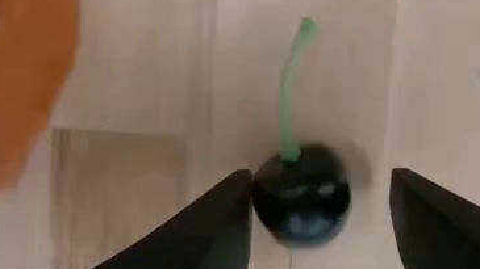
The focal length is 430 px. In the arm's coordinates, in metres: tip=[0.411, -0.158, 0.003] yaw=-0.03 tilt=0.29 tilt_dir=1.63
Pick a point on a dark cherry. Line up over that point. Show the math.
Dark cherry: at (304, 198)
Going straight down, the gripper lands at: (328, 185)
Error right in the image ≈ -0.006 m
Error up in the image ≈ 0.000 m
Image right, in the arm's axes = (cos(yaw), sin(yaw)) = (cos(-0.03), sin(-0.03)) = (1.000, -0.030)
Image up, in the arm's axes = (-sin(yaw), cos(yaw)) = (0.030, 1.000)
Move = error right × image right + error up × image up = -0.006 × (1.000, -0.030) + 0.000 × (0.030, 1.000) = (-0.006, 0.000) m
New position = tip + move = (0.411, -0.158) + (-0.006, 0.000) = (0.405, -0.158) m
Distance to move = √((-0.006)² + 0.000²) = 0.006 m
Lined up before the move (within 0.02 m)? 0.006 < 0.02, so yes
